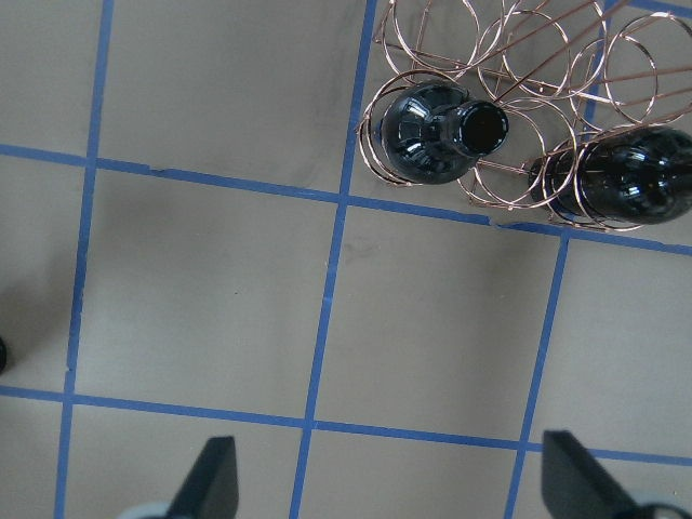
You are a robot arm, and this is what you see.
Q1. Along the viewing direction, how far away is the surface at (436, 488)? Roughly is fine. Reply in plain English.
A1. About 55 cm from the camera.

Q2. Depth of the surface at (620, 375) from the viewer? Roughly is fine. Reply in plain English.
A2. The depth is 55 cm.

Q3. What's the camera depth reading for the surface at (90, 349)? Roughly is fine. Reply in plain English.
A3. Its depth is about 50 cm.

Q4. Measure how far the surface at (378, 458) and the surface at (563, 32) are from each other. Roughly is fine. Reply in plain English.
A4. About 47 cm.

